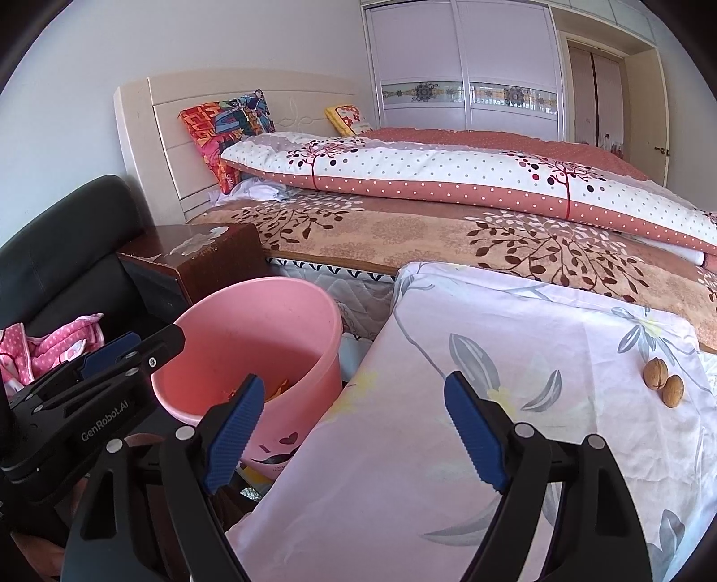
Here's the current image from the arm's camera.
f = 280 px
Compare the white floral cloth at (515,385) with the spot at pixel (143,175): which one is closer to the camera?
The white floral cloth at (515,385)
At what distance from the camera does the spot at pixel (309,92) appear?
Approx. 1235 millimeters
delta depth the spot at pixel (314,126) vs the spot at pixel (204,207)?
Approx. 451 millimeters
